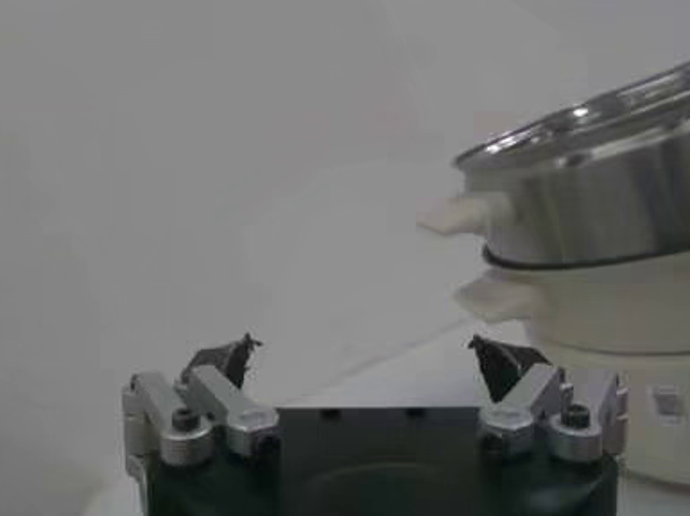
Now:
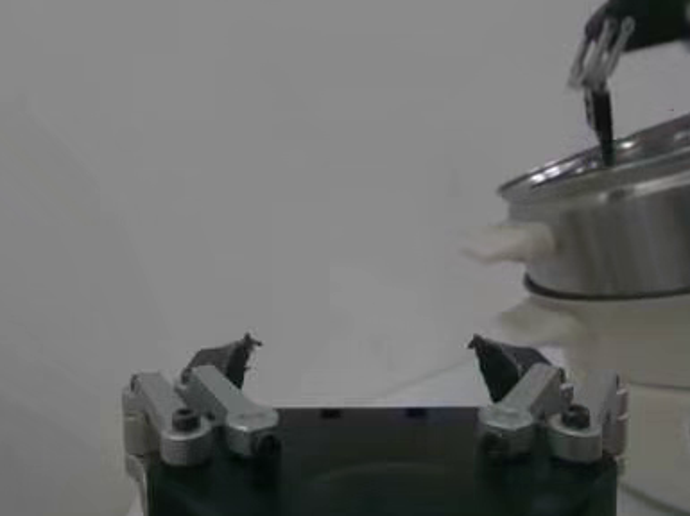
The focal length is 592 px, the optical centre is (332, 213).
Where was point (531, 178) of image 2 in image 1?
[486, 149]
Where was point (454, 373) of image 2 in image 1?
[415, 354]
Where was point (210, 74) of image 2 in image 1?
[151, 56]
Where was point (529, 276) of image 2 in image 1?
[488, 248]
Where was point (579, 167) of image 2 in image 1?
[534, 136]
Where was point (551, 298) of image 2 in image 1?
[510, 269]
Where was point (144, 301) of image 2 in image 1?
[91, 297]
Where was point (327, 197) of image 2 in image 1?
[279, 181]
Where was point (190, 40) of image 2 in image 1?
[128, 20]
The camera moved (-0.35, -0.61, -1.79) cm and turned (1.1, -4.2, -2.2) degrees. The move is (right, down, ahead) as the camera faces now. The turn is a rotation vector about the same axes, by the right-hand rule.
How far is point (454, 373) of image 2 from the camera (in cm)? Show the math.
Match in image 1: (415, 354)
Lens distortion: small
Corrected for the turn = (415, 354) rotated by (-1.1, 4.2, 2.2) degrees = (454, 372)
Shift in y = 372 - 373 = -1 px, too small to triangulate
Depth by eye: about 72.7 cm
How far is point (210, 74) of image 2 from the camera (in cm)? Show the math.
Match in image 1: (151, 56)
Lens distortion: small
Corrected for the turn = (151, 56) rotated by (-1.1, 4.2, 2.2) degrees = (204, 65)
Shift in y = 65 - 74 = -9 px, too small to triangulate
Depth by eye: about 67.4 cm
